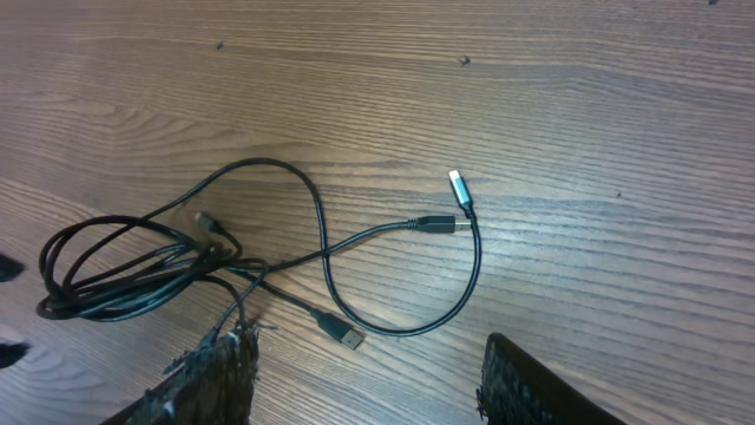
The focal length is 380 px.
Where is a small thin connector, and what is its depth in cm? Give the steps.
Position in the image: (332, 324)
Edges: (313, 310), (360, 344)
Span in the image = sqrt((360 - 313)**2 + (344 - 310)**2) = 58 px
Real span ~ 4.8 cm
Distance from the camera = focal length * real span / span in the image = 380 * 4.8 / 58 = 31.4 cm
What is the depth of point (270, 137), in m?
0.376
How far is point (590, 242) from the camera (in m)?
0.272
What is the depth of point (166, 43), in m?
0.449
